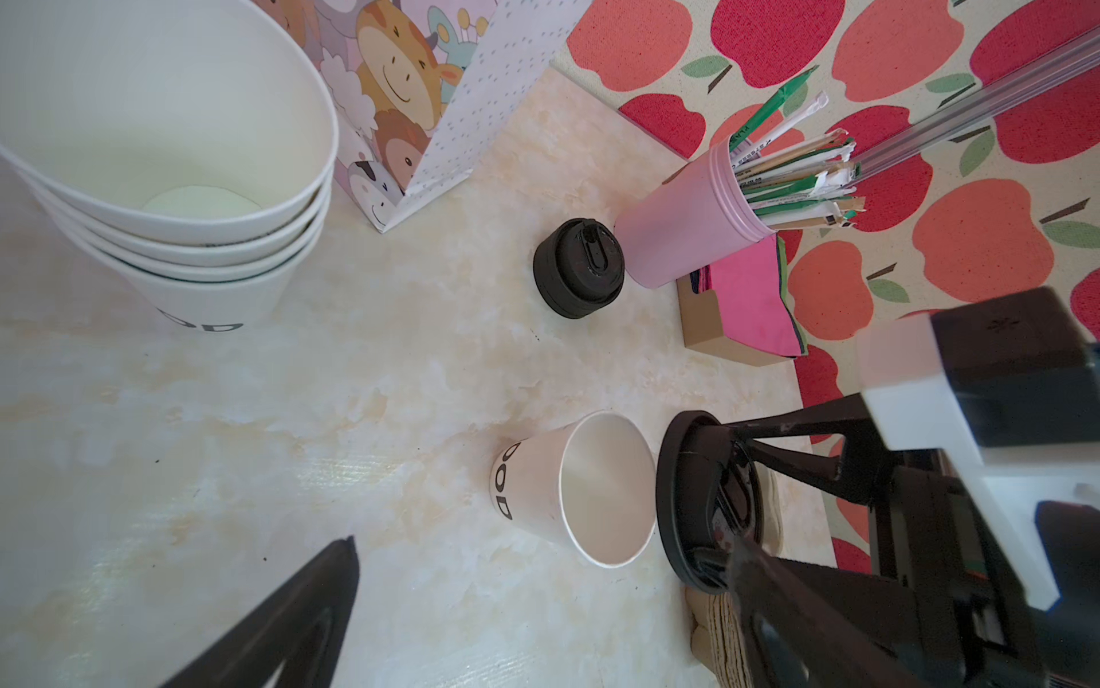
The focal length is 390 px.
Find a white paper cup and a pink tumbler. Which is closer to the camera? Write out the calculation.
White paper cup: pixel (162, 101), depth ≈ 15.6 cm
Pink tumbler: pixel (693, 223), depth ≈ 40.8 cm
Depths: 15.6 < 40.8
Closer to the camera: white paper cup
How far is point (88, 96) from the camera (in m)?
0.136
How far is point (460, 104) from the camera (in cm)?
21.6
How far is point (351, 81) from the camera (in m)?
0.228
